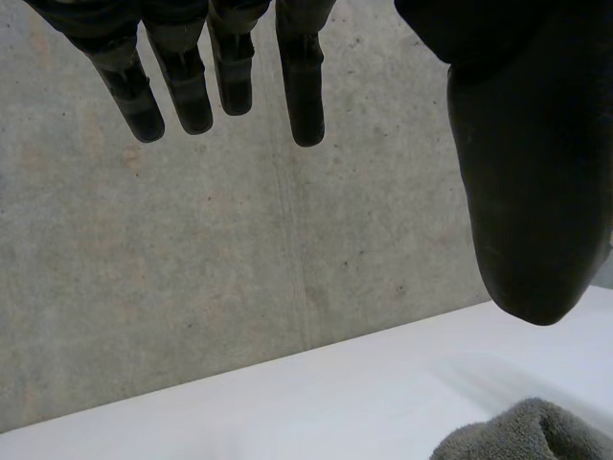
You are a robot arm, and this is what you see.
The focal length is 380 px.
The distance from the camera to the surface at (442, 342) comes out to 680 mm.
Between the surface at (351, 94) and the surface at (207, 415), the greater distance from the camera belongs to the surface at (351, 94).
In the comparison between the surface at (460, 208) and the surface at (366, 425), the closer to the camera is the surface at (366, 425).
